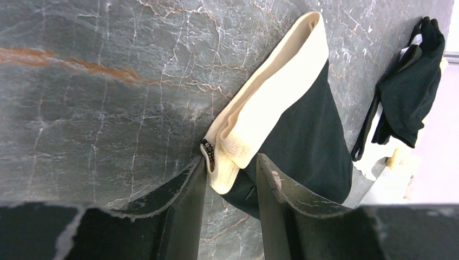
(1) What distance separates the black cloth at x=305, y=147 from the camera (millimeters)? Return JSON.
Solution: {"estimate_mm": 215}
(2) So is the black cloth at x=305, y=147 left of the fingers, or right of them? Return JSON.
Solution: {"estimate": "right"}
